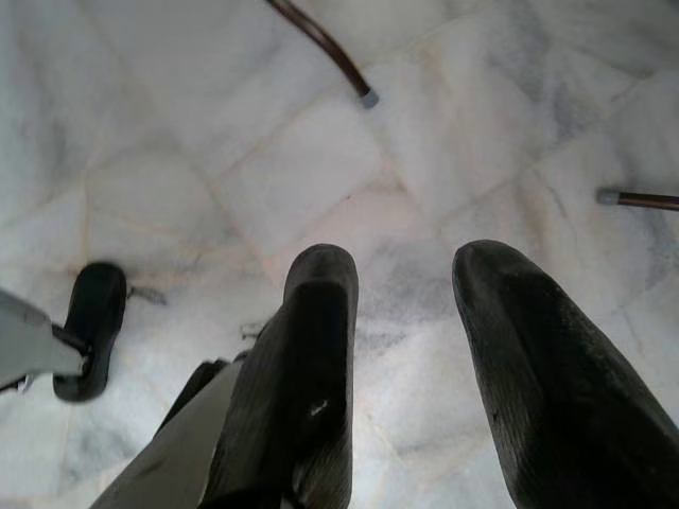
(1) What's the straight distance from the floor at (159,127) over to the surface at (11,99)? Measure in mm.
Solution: It's about 205 mm.
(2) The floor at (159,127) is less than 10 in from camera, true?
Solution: nope
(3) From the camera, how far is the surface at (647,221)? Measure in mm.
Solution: I'd estimate 732 mm.
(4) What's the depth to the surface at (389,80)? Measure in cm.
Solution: 67 cm.
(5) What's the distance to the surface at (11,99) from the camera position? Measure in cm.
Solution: Roughly 60 cm.
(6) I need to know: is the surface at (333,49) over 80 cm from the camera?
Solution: nope
